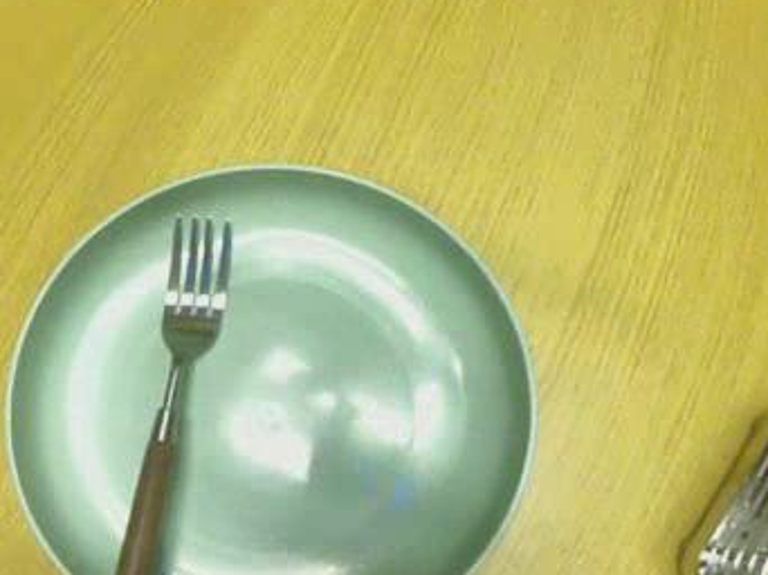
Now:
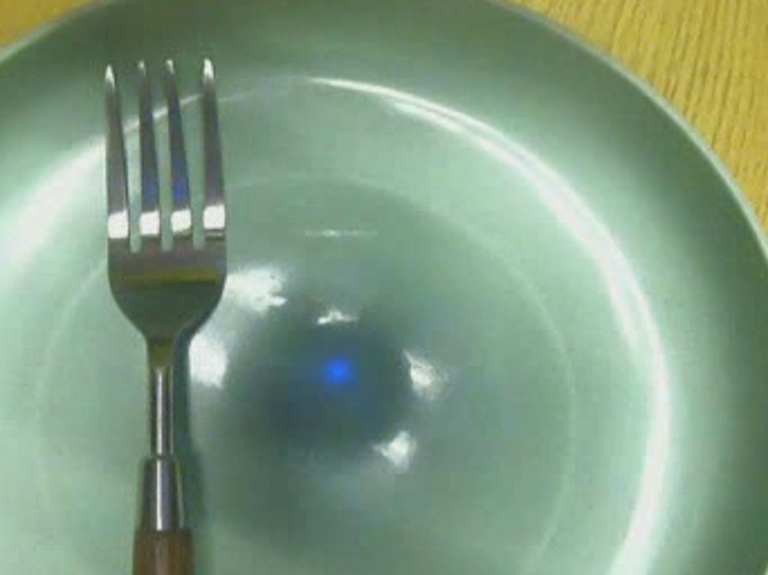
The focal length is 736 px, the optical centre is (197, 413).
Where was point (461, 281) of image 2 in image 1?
[347, 325]
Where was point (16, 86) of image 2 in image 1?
[130, 223]
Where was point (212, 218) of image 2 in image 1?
[217, 303]
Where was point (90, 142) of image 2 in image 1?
[159, 259]
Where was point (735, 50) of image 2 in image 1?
[546, 169]
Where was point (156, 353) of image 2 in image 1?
[190, 364]
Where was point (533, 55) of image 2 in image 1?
[385, 200]
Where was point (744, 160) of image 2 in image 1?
[541, 242]
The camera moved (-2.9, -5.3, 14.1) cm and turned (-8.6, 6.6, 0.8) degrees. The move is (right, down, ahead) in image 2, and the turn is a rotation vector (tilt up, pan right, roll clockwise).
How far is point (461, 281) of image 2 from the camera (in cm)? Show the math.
In image 1: (347, 325)
Lens distortion: too large to triangulate
Estimated depth ≈ 14.6 cm
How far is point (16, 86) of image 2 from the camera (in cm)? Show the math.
In image 1: (130, 223)
Lens distortion: too large to triangulate
Estimated depth ≈ 13.1 cm
